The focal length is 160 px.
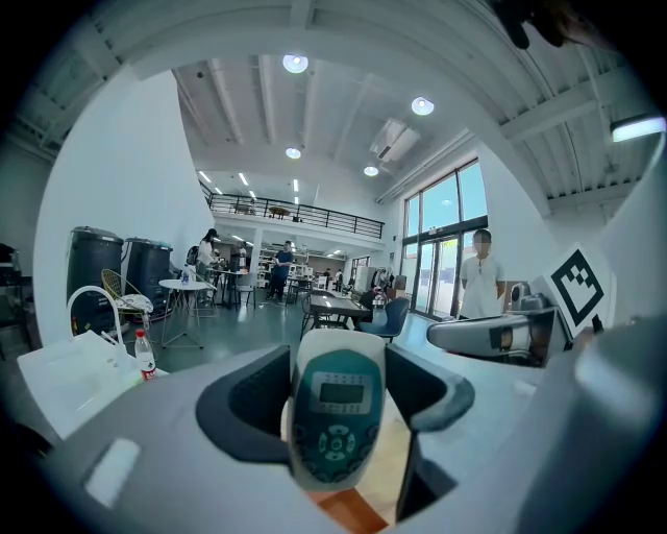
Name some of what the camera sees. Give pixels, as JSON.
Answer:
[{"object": "white remote control", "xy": [336, 417]}]

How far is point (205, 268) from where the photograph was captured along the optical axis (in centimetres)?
263.5

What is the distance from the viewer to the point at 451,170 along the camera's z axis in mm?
3581

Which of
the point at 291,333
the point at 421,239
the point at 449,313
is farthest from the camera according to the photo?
the point at 421,239

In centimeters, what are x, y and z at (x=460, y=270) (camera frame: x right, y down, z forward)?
(313.8, -1.2, 338.5)

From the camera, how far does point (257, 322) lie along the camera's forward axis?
2.369m

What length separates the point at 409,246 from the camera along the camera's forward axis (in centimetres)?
551.7

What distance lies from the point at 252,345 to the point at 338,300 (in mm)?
1169

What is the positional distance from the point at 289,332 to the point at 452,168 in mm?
5809

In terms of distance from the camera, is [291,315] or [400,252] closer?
[291,315]

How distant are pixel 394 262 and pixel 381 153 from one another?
3758mm

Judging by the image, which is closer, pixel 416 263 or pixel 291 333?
pixel 291 333

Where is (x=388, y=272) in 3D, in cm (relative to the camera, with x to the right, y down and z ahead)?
(195.8, 6.3, 571.1)

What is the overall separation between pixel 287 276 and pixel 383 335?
328.2cm

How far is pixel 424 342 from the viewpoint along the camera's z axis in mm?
2486

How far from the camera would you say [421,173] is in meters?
4.461

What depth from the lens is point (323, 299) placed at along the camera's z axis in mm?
1866

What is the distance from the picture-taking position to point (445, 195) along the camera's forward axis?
3971 millimetres
